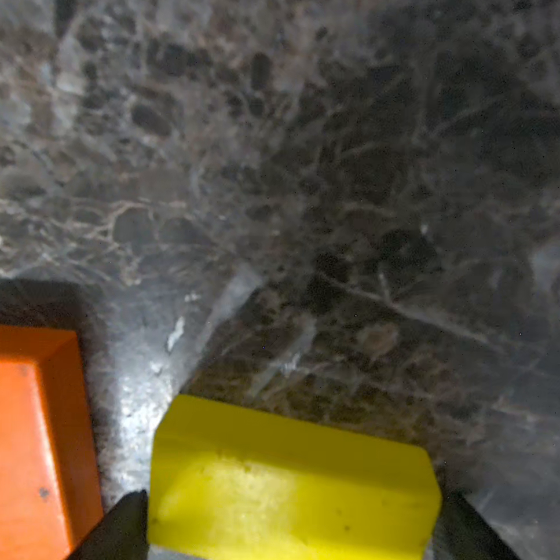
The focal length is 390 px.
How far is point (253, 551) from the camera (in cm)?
8.6
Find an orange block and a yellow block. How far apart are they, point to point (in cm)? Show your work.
Orange block: at (1, 377), depth ≈ 8.1 cm
Yellow block: at (286, 498), depth ≈ 8.2 cm
Gap in the image plane ≈ 6.4 cm
Depth gap = 8.2 - 8.1 = 0.1 cm
Distance = sqrt(gap in the image plane^2 + depth gap^2) = sqrt(6.4^2 + 0.1^2) = 6.4 cm
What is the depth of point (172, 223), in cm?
8.2
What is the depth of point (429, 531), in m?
0.081
